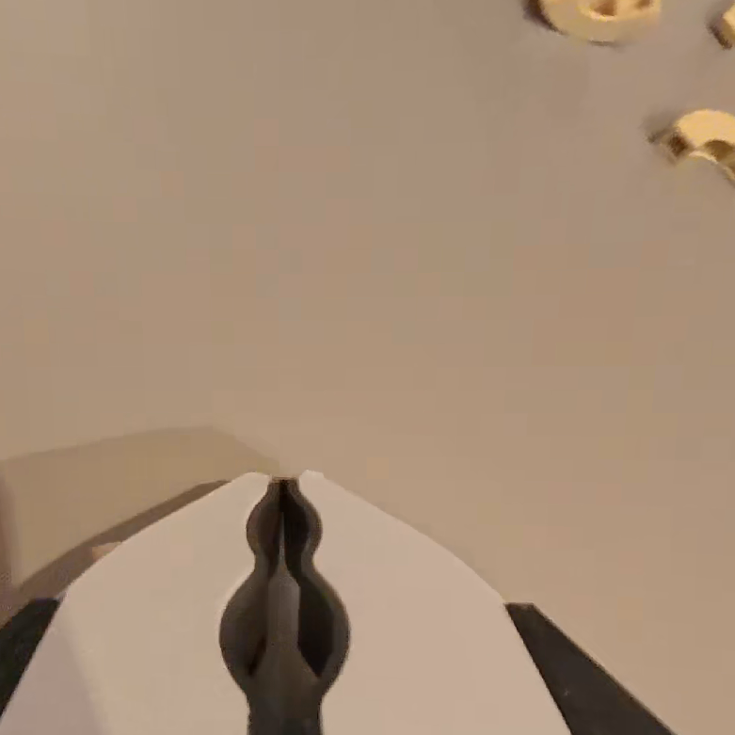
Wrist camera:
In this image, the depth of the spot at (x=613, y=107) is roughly 20.6cm.
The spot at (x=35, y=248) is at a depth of 14.5cm.
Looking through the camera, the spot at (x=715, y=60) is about 22.3cm away.
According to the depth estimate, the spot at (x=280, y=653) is 13.5cm from the camera.
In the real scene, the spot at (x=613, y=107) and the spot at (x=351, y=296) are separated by 8.6cm, point to point.
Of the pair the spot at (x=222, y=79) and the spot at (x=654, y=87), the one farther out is the spot at (x=654, y=87).
